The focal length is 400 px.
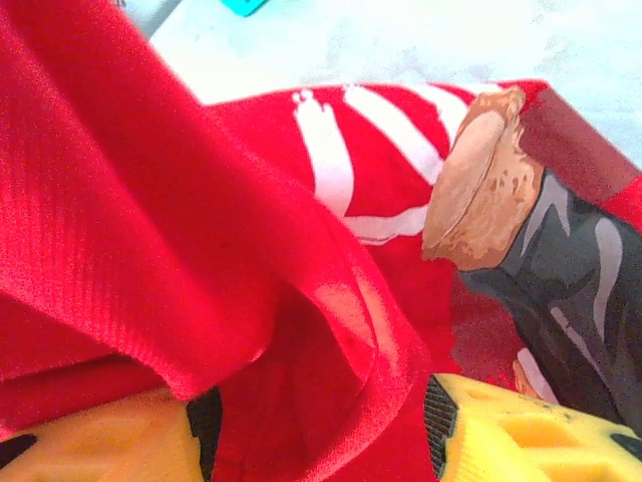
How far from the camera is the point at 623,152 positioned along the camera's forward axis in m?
0.232

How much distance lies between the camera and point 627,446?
2.37 inches

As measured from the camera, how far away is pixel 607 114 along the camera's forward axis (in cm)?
24.4

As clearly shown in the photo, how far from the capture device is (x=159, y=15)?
59.5 centimetres

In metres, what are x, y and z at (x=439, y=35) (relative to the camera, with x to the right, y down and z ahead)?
(0.099, -0.176, 0.328)

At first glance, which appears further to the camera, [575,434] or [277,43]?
[277,43]

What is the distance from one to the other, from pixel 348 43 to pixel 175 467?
387 millimetres

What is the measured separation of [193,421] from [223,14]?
1.797 feet

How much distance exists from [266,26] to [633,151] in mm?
382

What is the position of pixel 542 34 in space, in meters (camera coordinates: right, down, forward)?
(0.162, -0.154, 0.285)

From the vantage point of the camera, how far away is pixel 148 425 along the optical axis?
0.068 m

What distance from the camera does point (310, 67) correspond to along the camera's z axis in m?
0.387

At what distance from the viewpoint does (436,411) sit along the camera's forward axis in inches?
3.36

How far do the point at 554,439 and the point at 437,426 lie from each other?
0.024m

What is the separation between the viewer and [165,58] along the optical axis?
1.743 feet

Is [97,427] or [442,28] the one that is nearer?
[97,427]

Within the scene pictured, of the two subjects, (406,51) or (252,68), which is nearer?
(406,51)

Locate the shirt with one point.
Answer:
(311, 331)
